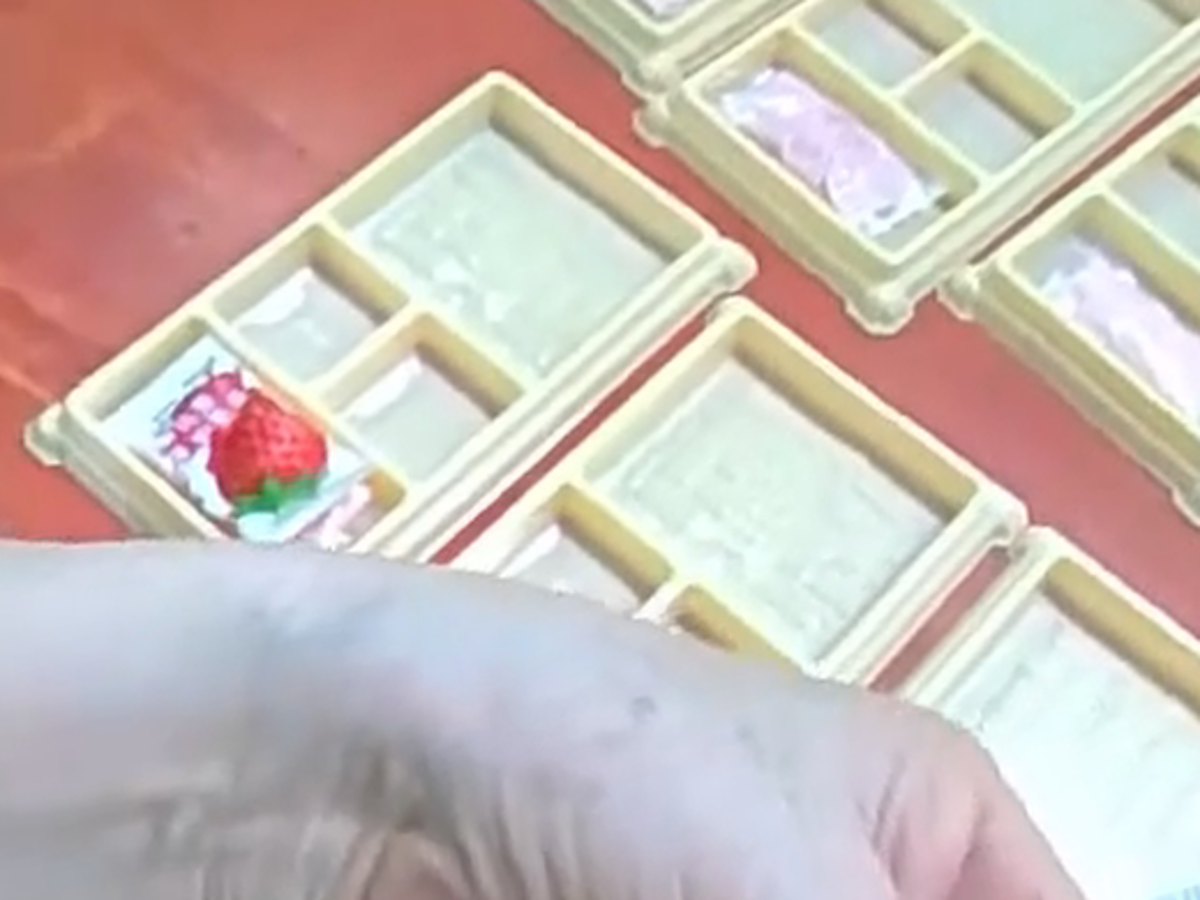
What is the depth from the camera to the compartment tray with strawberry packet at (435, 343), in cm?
38.0
